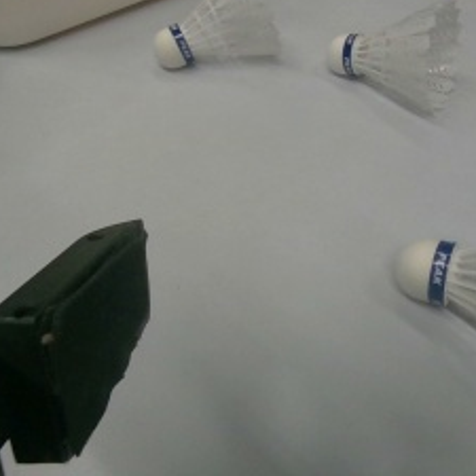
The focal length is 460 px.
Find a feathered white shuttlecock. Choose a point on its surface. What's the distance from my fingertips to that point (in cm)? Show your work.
Where the fingertips would meet: at (325, 248), depth ≈ 11.2 cm
Feathered white shuttlecock: at (400, 58), depth ≈ 26.4 cm
Forward = object depth - fingertip depth = 26.4 - 11.2 = 15.2 cm
Right of the fingertips ≈ 5.5 cm
Down from the fingertips ≈ -10.1 cm
Straight-line distance = sqrt(forward^2 + right^2 + down^2) = sqrt(15.2^2 + 5.5^2 + (-10.1)^2) = 19.1 cm
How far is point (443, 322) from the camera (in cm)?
18.7
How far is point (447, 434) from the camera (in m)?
0.16
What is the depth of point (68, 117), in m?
0.27
